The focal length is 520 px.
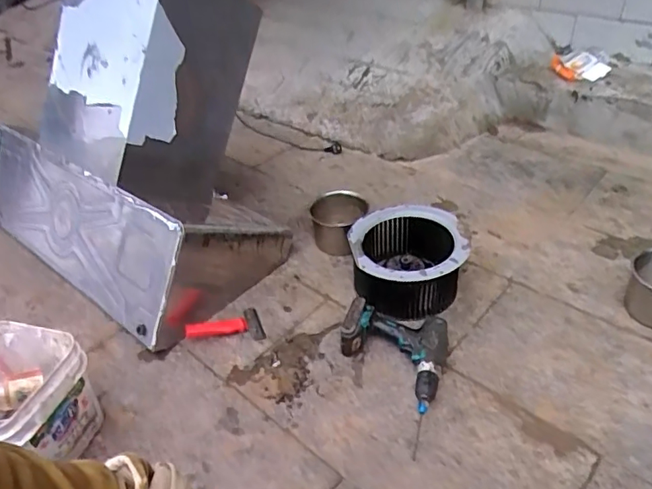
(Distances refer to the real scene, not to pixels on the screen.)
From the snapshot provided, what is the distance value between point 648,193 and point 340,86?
1.150 meters

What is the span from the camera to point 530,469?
2.800 ft

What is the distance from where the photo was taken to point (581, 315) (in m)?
1.131

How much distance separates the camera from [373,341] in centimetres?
105.2

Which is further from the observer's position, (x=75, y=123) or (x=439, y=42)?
(x=439, y=42)

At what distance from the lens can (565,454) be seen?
872mm

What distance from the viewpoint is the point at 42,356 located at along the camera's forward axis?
91.3 cm

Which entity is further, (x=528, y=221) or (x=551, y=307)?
(x=528, y=221)

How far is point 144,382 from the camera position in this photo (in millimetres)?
1059

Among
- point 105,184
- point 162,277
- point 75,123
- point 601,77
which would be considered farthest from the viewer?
point 601,77

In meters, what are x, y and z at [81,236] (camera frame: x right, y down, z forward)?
(-0.580, -0.020, 1.237)

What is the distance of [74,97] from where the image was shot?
1332mm

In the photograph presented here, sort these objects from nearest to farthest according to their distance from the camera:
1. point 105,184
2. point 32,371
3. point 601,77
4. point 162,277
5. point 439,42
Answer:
point 32,371
point 162,277
point 105,184
point 601,77
point 439,42

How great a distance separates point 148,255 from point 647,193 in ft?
4.400

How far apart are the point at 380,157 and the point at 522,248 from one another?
0.571 m

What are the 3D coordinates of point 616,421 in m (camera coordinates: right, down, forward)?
(0.507, 0.308, 0.916)

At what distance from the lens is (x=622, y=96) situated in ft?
5.730

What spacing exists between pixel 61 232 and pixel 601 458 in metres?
1.270

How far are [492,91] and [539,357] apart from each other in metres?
1.198

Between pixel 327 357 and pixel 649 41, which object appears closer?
pixel 327 357

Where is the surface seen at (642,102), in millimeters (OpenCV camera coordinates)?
(1029, -463, 1711)

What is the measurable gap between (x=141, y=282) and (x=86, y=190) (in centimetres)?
30.1

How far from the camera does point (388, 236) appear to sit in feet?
4.040
